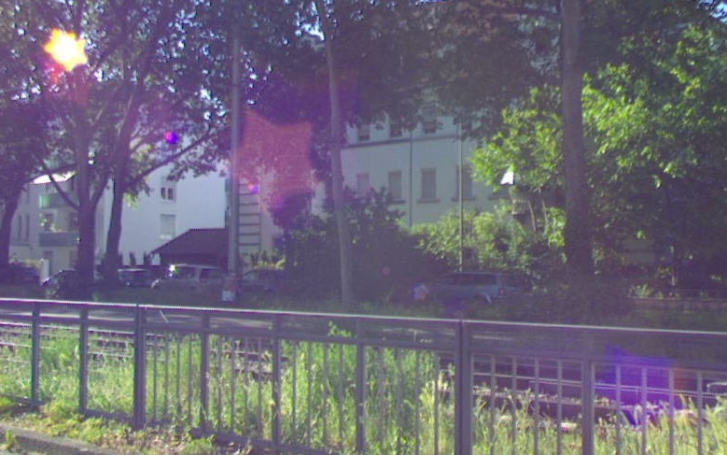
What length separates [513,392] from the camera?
38.2 ft

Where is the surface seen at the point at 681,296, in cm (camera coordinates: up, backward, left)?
(-263, -3696, -1251)

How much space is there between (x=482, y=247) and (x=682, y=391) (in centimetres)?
3233

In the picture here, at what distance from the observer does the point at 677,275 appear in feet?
130

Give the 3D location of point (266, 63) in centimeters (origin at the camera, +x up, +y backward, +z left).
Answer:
(597, -3486, 361)

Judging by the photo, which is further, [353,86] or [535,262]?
[535,262]

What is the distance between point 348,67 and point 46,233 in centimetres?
4913

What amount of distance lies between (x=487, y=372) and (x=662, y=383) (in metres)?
2.63

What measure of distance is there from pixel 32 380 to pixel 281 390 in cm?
369

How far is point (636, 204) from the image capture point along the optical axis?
40152 millimetres

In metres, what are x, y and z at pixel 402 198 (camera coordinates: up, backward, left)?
(1.55, -50.94, -2.19)

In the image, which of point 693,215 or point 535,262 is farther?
point 535,262

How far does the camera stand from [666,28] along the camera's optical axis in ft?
74.5

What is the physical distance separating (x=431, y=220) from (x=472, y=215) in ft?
8.63

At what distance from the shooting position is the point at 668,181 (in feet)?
124

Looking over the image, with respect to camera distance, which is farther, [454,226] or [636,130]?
[454,226]

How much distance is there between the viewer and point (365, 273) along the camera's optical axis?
1172 inches

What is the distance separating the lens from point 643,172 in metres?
37.9

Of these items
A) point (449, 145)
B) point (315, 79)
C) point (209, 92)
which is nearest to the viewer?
point (315, 79)

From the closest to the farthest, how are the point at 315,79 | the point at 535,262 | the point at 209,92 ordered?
the point at 315,79, the point at 209,92, the point at 535,262

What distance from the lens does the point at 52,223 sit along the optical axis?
7236cm

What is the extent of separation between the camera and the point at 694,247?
124 ft

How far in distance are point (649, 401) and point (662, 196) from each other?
27.4m
